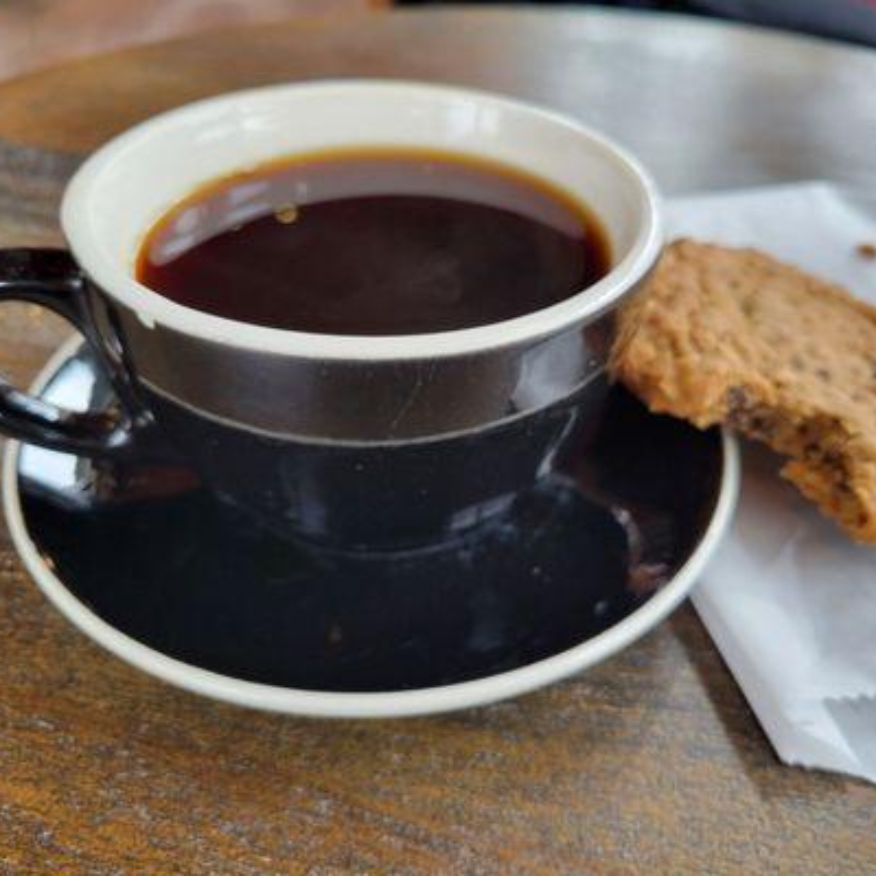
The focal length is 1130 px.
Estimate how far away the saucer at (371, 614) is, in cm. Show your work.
Edge pixels: (15, 554), (737, 508)
Actual span ≈ 11.2 cm
Apparent span = √((737 - 15)² + (554 - 508)²) = 723 px
Distance from the camera = focal length · actual span / apparent span = 1130 · 11.2 / 723 = 17.5 cm
